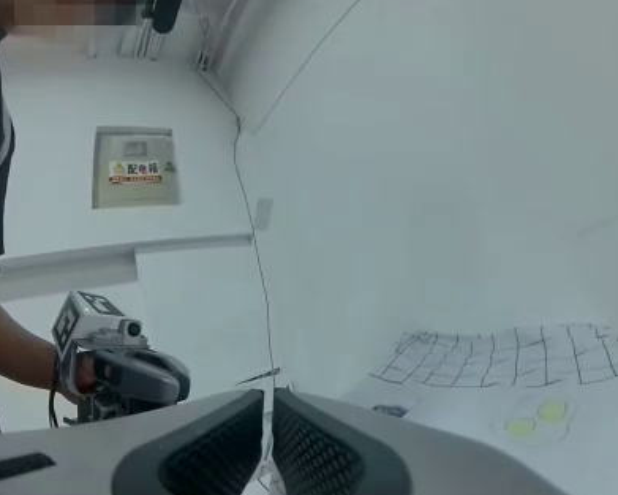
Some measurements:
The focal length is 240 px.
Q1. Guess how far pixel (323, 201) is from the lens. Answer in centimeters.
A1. 108.2 cm

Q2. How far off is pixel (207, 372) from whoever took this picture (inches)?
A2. 38.9 in

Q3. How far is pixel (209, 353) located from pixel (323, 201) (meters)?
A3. 0.908 m

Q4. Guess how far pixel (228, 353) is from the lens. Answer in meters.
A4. 1.080 m

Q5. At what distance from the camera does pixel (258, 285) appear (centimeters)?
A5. 132.1 cm

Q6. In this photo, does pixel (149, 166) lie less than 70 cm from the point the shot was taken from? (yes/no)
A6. no

